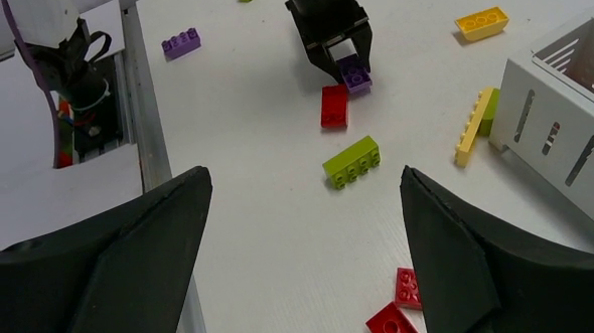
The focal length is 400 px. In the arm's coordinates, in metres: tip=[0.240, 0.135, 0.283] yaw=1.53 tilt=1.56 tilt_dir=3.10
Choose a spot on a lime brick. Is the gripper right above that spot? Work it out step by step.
Lime brick: pixel (352, 161)
Where the gripper would land: (367, 327)
Offset right in the image ≈ -0.004 m
Offset up in the image ≈ 0.166 m
Image right, in the arm's axes = (cos(yaw), sin(yaw)) = (cos(1.53), sin(1.53)) = (0.041, 0.999)
Image up, in the arm's axes = (-sin(yaw), cos(yaw)) = (-0.999, 0.041)
Move = offset right * image right + offset up * image up = -0.004 * (0.041, 0.999) + 0.166 * (-0.999, 0.041) = (-0.166, 0.003) m
Goal = tip + move = (0.240, 0.135) + (-0.166, 0.003) = (0.074, 0.138) m
Distance to move = sqrt((-0.166)^2 + 0.003^2) = 0.166 m
Lined up (within 0.02 m)? 0.166 >= 0.02, so no
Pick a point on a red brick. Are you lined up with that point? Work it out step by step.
Red brick: pixel (336, 106)
Where the gripper would land: (367, 327)
Offset right in the image ≈ -0.023 m
Offset up in the image ≈ 0.260 m
Image right, in the arm's axes = (cos(yaw), sin(yaw)) = (cos(1.53), sin(1.53)) = (0.041, 0.999)
Image up, in the arm's axes = (-sin(yaw), cos(yaw)) = (-0.999, 0.041)
Move = offset right * image right + offset up * image up = -0.023 * (0.041, 0.999) + 0.260 * (-0.999, 0.041) = (-0.261, -0.012) m
Goal = tip + move = (0.240, 0.135) + (-0.261, -0.012) = (-0.021, 0.123) m
Distance to move = sqrt((-0.261)^2 + (-0.012)^2) = 0.261 m
Lined up (within 0.02 m)? 0.261 >= 0.02, so no
